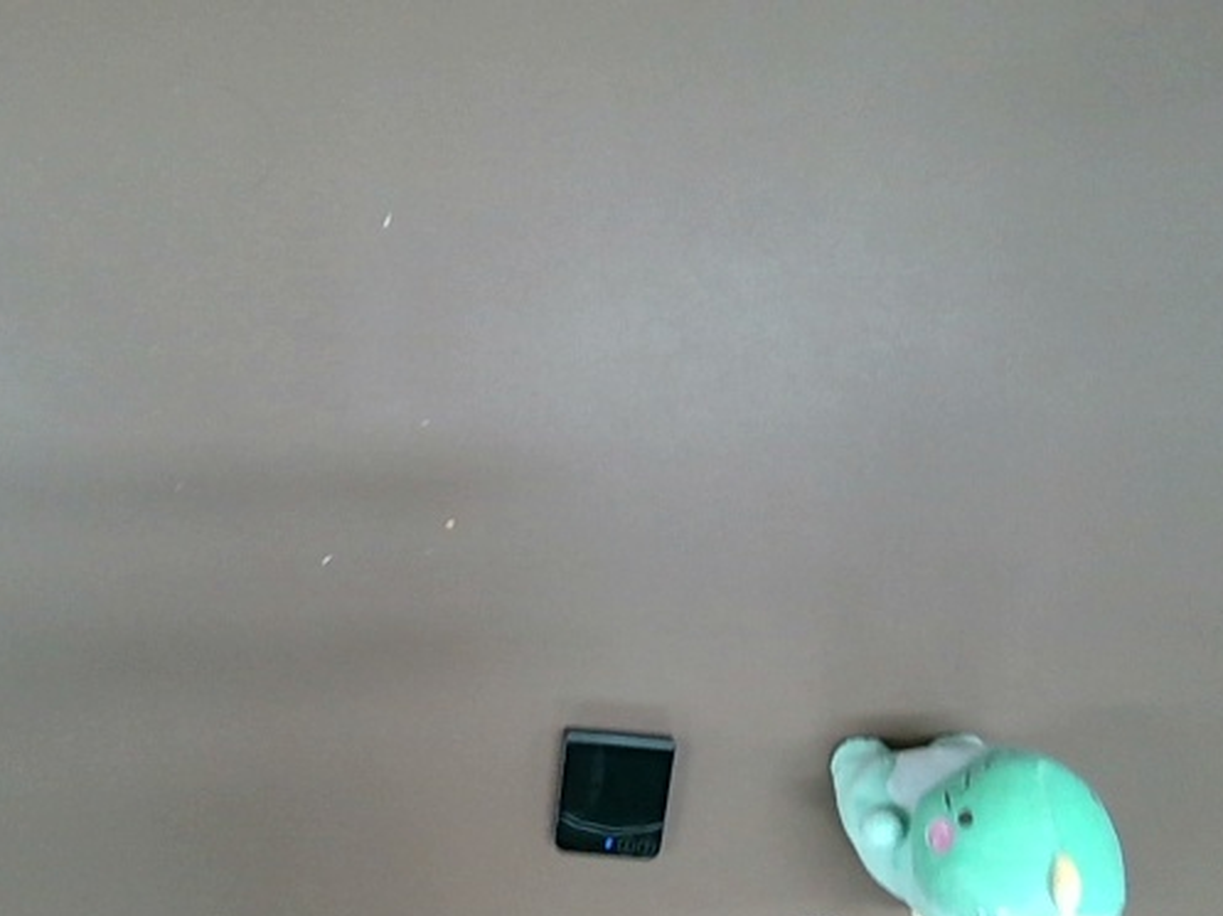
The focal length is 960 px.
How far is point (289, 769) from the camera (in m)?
0.62
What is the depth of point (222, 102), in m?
0.54
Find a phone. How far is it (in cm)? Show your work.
Position in the image: (618, 796)
Opposite edges: (609, 856), (620, 731)
Size in pixels = sqrt((620 - 609)^2 + (856 - 731)^2) = 125 px
Physical size: about 8.7 cm
Depth = focal length * physical size / size in pixels = 960 * 8.7 / 125 = 66.8 cm
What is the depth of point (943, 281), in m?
0.57
